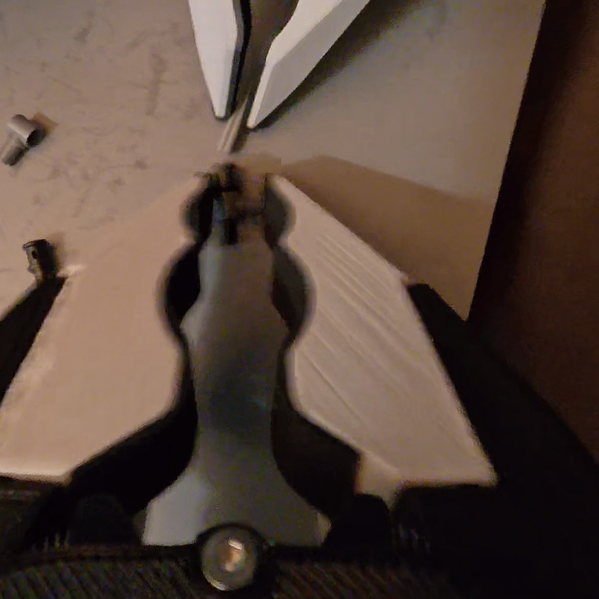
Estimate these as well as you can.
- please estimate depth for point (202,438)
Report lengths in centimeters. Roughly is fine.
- roughly 14 centimeters
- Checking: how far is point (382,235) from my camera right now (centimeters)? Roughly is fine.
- roughly 16 centimeters
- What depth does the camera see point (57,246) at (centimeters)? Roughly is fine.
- roughly 15 centimeters
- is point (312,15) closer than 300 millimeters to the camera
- yep
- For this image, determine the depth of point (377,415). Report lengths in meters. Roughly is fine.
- roughly 0.08 meters
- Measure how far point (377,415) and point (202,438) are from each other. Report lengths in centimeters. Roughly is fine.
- roughly 8 centimeters
